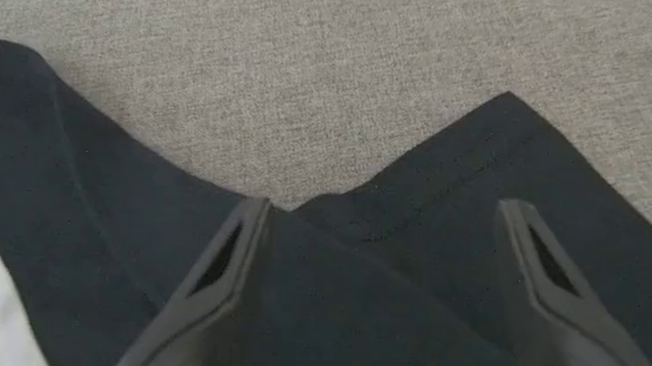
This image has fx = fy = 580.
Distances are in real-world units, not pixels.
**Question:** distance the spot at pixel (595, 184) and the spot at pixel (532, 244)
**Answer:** 8.6cm

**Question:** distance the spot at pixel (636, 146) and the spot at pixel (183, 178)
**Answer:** 13.9cm

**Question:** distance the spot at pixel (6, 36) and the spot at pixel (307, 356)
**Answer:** 18.3cm

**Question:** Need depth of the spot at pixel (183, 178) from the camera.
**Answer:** 18.1cm

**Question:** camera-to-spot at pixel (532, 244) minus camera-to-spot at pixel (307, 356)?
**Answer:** -4.9cm

